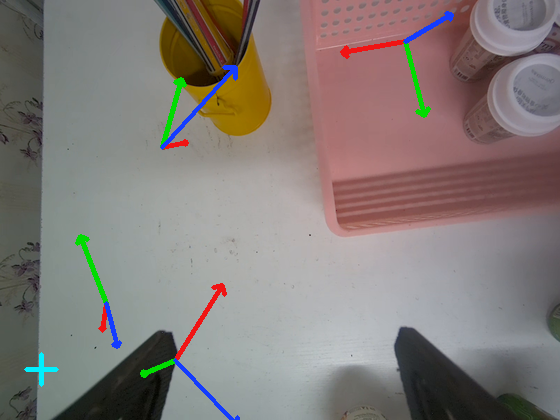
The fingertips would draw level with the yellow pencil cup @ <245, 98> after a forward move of 21.6 cm.
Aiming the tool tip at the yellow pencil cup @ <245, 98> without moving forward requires 4.5 cm left and 7.1 cm up.
